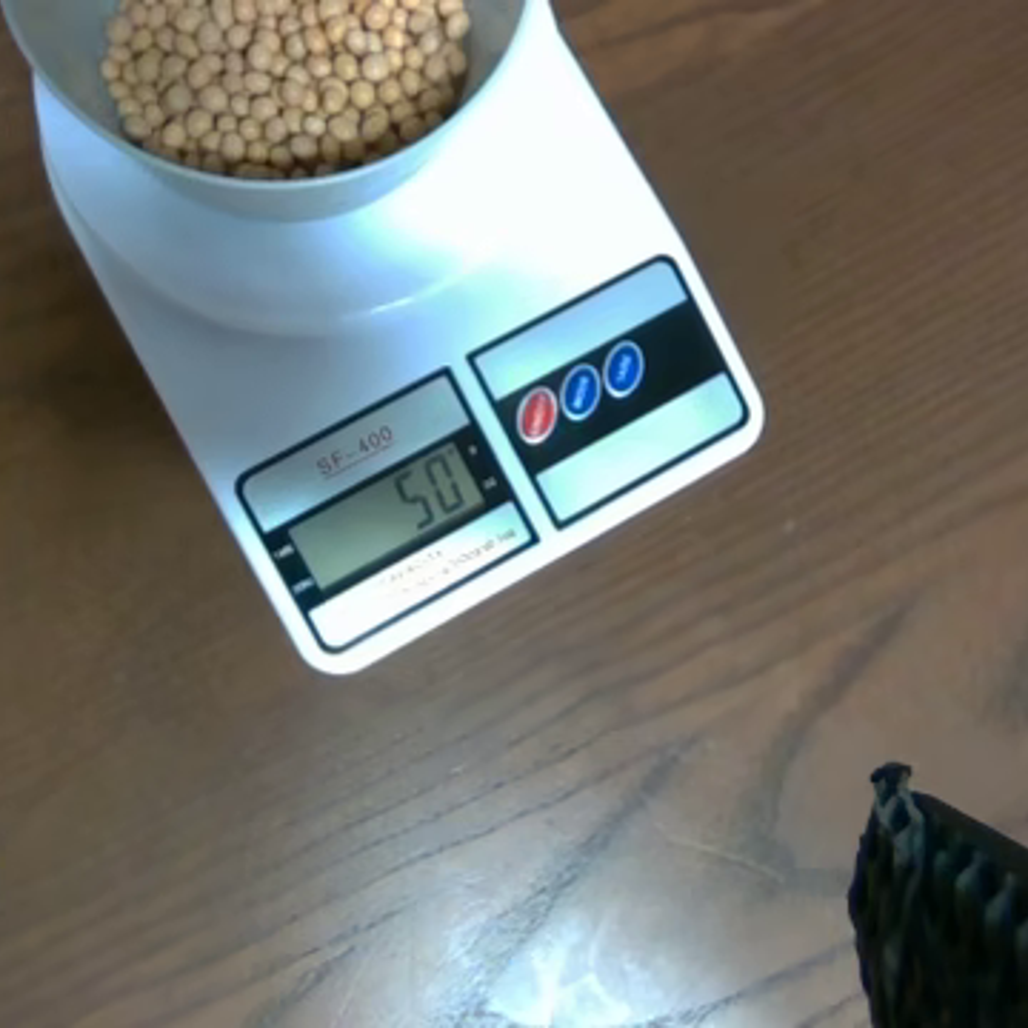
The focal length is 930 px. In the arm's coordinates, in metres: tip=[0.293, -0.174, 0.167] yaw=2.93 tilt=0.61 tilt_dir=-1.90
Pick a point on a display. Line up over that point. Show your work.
Display: at (401, 512)
Going straight down, the gripper lands at: (369, 723)
Gap right in the picture ≈ 0.008 m
Gap up in the picture ≈ 0.059 m
Picture right, in the arm's axes = (cos(yaw), sin(yaw)) = (cos(2.93), sin(2.93)) = (-0.978, 0.210)
Picture up, in the arm's axes = (-sin(yaw), cos(yaw)) = (-0.210, -0.978)
Move = gap right × picture right + gap up × picture up = 0.008 × (-0.978, 0.210) + 0.059 × (-0.210, -0.978) = (-0.020, -0.056) m
Goal = tip + move = (0.293, -0.174) + (-0.020, -0.056) = (0.273, -0.230) m
Distance to move = √((-0.020)² + (-0.056)²) = 0.059 m
Lined up already (within 0.02 m)? 0.059 ≥ 0.02, so no
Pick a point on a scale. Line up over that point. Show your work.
Scale: at (426, 332)
Going straight down, the gripper lands at: (369, 723)
Gap right in the picture ≈ 0.014 m
Gap up in the picture ≈ 0.108 m
Picture right, in the arm's axes = (cos(yaw), sin(yaw)) = (cos(2.93), sin(2.93)) = (-0.978, 0.210)
Picture up, in the arm's axes = (-sin(yaw), cos(yaw)) = (-0.210, -0.978)
Move = gap right × picture right + gap up × picture up = 0.014 × (-0.978, 0.210) + 0.108 × (-0.210, -0.978) = (-0.036, -0.103) m
Goal = tip + move = (0.293, -0.174) + (-0.036, -0.103) = (0.257, -0.277) m
Distance to move = √((-0.036)² + (-0.103)²) = 0.109 m
Lined up already (within 0.02 m)? 0.109 ≥ 0.02, so no
